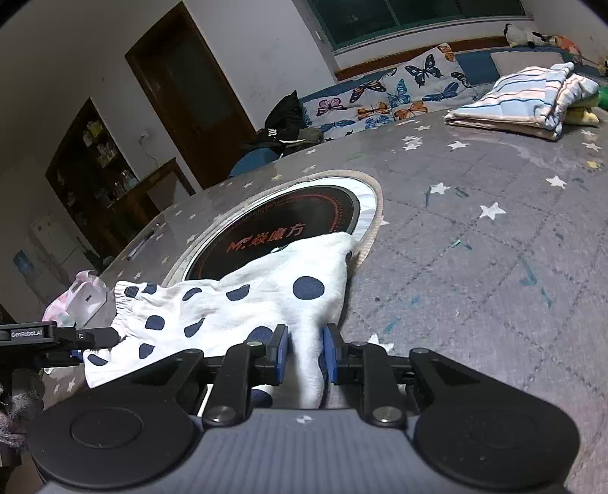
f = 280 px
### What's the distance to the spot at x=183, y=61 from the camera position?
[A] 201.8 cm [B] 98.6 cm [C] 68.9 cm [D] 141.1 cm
[A] 201.8 cm

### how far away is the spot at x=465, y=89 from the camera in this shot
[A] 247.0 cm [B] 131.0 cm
[B] 131.0 cm

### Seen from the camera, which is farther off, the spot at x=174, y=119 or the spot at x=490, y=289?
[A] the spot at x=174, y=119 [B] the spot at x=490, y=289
[A] the spot at x=174, y=119

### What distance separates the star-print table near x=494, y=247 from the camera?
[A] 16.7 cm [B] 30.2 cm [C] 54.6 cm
[A] 16.7 cm

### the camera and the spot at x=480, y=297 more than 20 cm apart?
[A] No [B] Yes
[A] No

